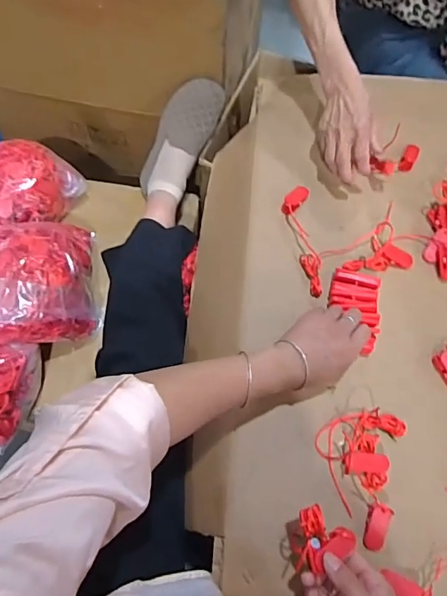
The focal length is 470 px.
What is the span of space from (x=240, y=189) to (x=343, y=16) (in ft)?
1.487

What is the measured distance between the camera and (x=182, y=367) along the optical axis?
1.551 feet

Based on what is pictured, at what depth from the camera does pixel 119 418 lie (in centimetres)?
37.7

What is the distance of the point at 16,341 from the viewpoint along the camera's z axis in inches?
27.36

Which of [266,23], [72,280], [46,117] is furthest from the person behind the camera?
[266,23]

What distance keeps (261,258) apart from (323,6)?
0.354 m

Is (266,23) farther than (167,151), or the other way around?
(266,23)

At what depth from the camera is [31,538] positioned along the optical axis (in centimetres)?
26.7

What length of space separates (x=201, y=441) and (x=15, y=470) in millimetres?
335

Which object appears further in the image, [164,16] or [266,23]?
[266,23]

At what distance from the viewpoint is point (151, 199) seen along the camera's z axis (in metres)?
0.809

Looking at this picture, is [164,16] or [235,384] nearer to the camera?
[235,384]

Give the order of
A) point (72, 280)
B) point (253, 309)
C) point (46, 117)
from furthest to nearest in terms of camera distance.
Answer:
point (46, 117) → point (72, 280) → point (253, 309)

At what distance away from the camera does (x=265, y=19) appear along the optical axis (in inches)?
54.40

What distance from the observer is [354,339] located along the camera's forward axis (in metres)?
0.542

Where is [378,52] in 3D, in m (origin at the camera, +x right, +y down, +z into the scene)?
(0.281, -0.444, 0.853)

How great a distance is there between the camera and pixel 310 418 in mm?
578

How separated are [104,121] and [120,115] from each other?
0.132 ft

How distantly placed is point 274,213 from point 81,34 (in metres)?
0.484

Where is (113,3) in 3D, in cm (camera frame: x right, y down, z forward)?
(-18.5, -49.4, 79.2)

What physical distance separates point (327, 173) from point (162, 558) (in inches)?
21.74

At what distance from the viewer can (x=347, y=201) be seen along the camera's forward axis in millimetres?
690

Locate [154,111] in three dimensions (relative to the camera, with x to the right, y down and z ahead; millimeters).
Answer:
(-135, -367, 928)
